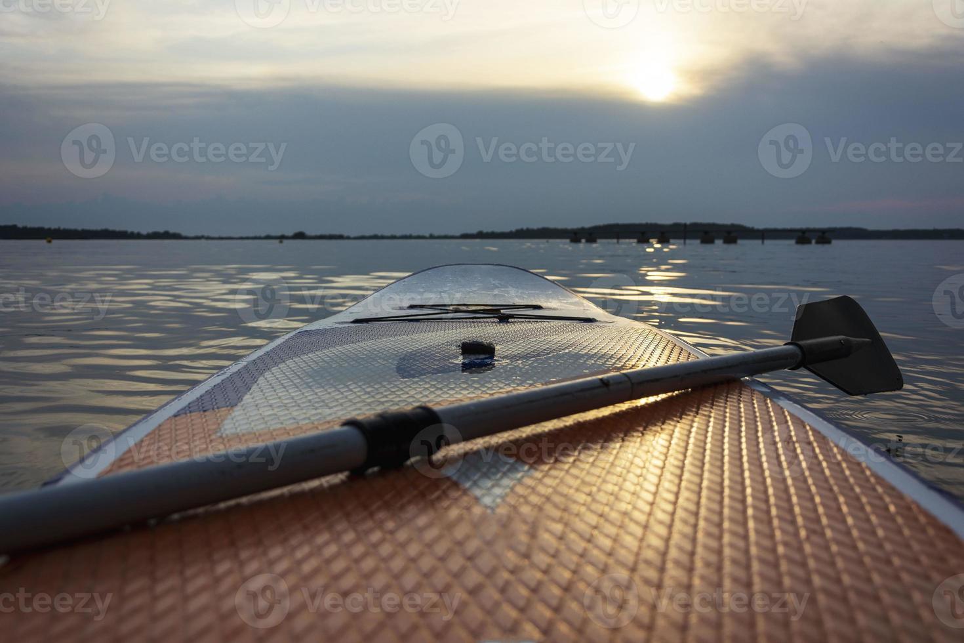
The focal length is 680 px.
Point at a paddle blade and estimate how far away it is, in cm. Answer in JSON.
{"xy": [859, 363], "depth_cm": 92.6}
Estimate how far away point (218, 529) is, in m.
0.396
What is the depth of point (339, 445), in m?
0.436
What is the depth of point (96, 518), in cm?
36.6
